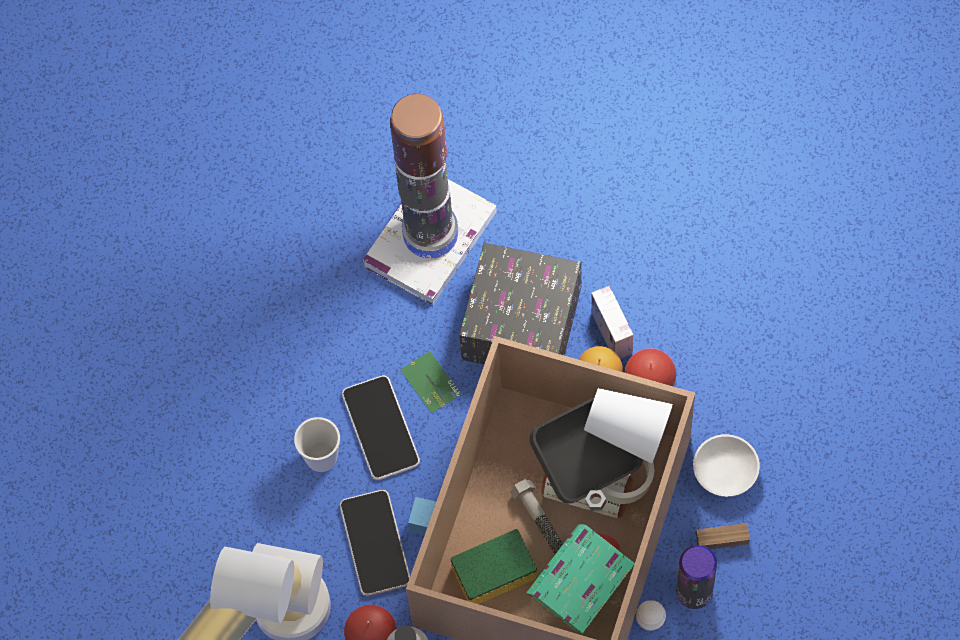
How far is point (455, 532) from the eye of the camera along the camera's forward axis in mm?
3983

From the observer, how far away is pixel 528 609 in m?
3.932

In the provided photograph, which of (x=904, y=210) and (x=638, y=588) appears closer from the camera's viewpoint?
(x=638, y=588)

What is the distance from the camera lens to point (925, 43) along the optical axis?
14.083 feet

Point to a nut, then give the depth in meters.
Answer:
[592, 496], 3.870 meters

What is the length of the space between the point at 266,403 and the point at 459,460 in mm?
366

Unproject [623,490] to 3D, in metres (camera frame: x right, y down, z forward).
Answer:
(0.207, 0.246, 3.931)

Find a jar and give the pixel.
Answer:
(418,135)

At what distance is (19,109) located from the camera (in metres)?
4.298

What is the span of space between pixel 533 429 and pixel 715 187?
55.3 centimetres

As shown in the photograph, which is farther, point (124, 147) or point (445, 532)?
point (124, 147)

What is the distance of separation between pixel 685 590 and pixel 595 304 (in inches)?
18.41

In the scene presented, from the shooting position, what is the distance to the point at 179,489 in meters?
4.028

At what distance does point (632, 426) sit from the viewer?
383.3cm

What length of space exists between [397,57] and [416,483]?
0.719m

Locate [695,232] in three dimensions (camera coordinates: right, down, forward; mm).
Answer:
(329, -134, 4172)

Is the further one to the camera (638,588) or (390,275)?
(390,275)

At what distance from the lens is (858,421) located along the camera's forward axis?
4037mm

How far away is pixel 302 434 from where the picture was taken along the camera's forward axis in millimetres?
3997
